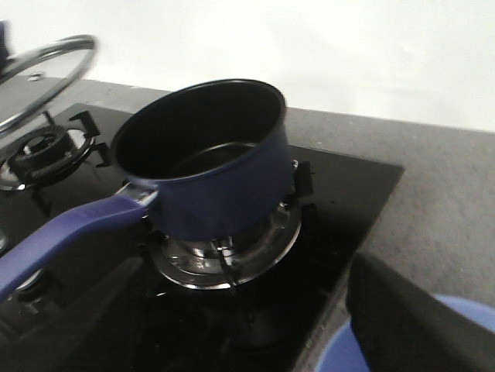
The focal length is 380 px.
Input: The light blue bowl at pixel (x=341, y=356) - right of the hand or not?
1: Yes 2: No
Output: 1
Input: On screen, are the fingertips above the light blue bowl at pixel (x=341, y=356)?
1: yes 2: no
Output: 1
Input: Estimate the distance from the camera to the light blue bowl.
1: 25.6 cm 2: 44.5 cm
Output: 1
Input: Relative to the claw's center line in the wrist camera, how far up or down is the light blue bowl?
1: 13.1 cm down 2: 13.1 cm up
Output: 1
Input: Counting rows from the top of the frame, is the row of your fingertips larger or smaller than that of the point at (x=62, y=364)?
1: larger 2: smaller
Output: 2
